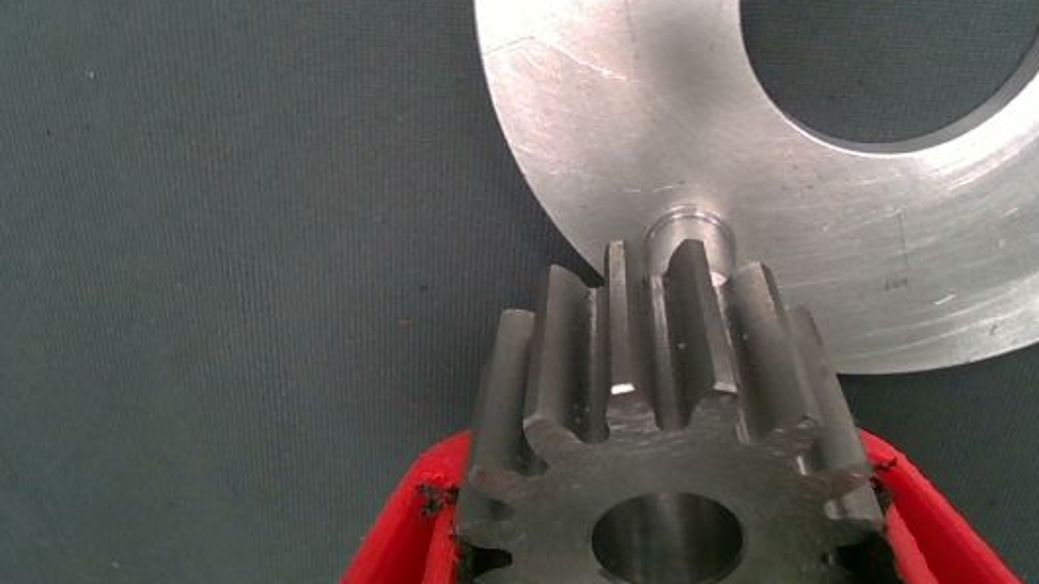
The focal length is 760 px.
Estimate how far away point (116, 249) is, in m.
0.157
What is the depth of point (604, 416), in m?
0.071
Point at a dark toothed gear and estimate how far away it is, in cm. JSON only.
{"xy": [667, 481], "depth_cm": 7.2}
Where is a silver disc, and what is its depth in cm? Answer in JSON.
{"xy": [973, 240], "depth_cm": 13.1}
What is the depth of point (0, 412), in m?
0.179
